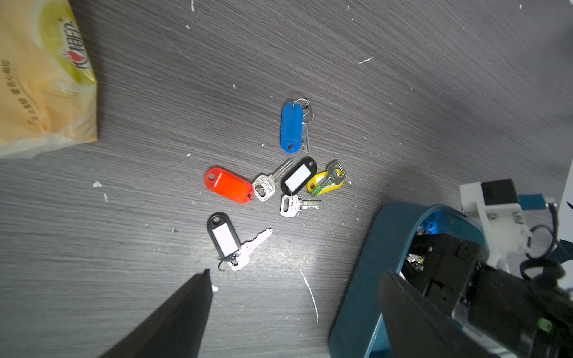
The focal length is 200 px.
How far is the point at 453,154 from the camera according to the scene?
32.0 cm

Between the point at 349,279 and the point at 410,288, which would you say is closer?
the point at 410,288

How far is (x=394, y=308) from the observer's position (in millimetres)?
82

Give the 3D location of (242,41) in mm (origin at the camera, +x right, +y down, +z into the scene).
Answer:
(-45, -116, 188)

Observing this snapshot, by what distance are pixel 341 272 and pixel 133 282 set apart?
22.5 cm

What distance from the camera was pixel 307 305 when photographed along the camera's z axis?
0.814 feet

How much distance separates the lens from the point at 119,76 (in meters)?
0.16

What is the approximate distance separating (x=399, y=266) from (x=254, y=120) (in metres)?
0.20

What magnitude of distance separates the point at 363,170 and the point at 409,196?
0.09m

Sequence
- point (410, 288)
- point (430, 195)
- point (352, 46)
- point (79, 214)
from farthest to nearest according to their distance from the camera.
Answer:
1. point (430, 195)
2. point (352, 46)
3. point (79, 214)
4. point (410, 288)

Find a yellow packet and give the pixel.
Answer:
[39,77]

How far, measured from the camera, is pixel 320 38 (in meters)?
0.22

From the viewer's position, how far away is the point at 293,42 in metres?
0.21

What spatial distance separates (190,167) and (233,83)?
3.31 inches

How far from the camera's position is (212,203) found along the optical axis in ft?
0.64

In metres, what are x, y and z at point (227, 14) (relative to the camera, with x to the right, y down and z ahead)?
(-0.057, -0.135, 0.181)

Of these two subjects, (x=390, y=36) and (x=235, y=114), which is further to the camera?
(x=390, y=36)

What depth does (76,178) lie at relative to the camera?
0.15 m
